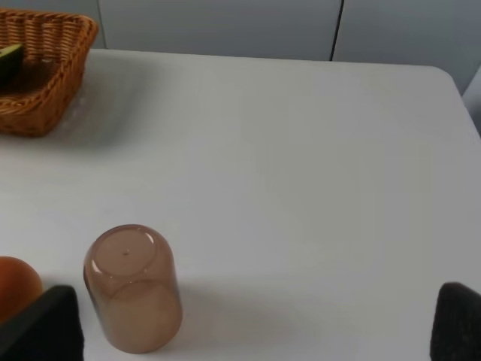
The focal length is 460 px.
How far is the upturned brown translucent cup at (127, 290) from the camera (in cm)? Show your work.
Physical size ≈ 6.1 cm
Edges: (90, 297), (177, 281)
Apparent size = √((177 − 90)² + (297 − 281)²) = 88 px
Distance from the camera = focal length × physical size / apparent size = 460 × 6.1 / 88 = 31.9 cm
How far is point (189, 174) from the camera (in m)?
0.508
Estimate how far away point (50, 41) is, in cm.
61.3
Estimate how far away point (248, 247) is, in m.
0.445
